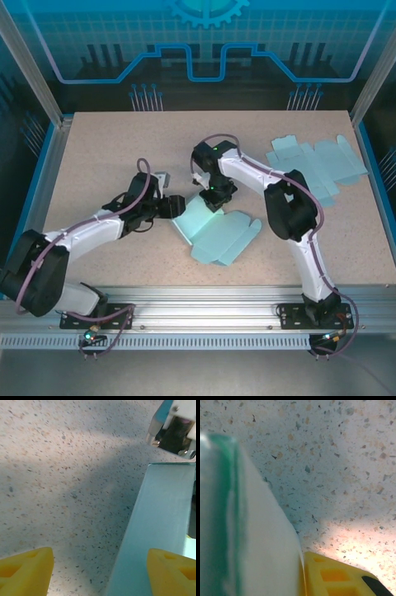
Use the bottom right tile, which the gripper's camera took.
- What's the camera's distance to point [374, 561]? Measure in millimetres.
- 123mm
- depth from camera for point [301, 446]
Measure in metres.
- 0.086m
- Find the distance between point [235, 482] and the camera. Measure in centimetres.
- 8.8cm
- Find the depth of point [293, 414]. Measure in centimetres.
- 7.9cm
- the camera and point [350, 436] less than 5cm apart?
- no
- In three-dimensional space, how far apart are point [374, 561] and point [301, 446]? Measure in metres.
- 0.101m
